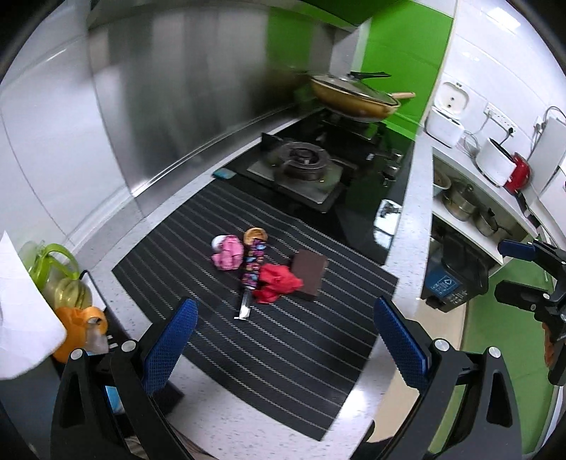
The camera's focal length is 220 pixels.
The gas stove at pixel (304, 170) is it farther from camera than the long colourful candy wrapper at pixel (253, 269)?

yes

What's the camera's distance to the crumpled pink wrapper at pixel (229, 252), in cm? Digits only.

31.2

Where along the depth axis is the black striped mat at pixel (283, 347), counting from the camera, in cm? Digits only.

27.5

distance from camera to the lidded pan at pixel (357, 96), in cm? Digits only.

50.2

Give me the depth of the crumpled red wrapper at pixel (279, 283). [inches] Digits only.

11.5

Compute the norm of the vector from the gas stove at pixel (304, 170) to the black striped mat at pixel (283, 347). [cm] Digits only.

34.6

